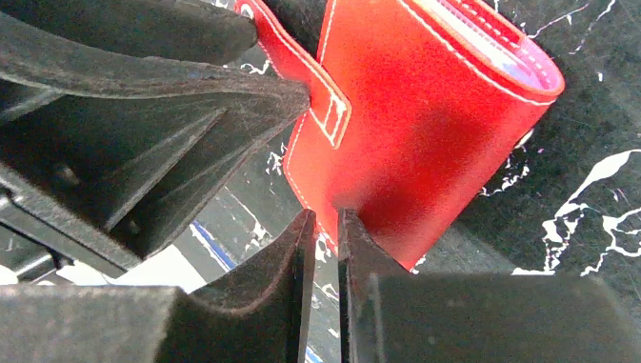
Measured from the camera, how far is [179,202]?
14.0cm

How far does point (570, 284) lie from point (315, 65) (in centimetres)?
12.4

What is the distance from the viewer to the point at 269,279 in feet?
0.274

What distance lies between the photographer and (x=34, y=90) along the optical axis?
0.088m

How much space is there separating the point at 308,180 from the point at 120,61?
0.093 m

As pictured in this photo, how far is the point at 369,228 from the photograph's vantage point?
0.154 metres

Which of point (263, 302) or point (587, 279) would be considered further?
point (263, 302)

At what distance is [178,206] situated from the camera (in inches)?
5.48

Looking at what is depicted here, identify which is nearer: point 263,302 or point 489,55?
point 263,302

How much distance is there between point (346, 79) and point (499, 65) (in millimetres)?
53

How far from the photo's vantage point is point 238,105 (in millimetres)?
129

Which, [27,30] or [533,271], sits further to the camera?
[533,271]

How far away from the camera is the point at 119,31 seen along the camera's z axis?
0.143 metres

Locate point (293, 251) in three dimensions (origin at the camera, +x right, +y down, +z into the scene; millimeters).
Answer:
(-6, 17, 103)

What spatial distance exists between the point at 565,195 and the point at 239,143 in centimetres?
10.5

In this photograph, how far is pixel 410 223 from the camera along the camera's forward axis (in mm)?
136

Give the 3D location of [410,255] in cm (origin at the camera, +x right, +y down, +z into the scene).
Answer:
(3.2, 2.6, 14.5)
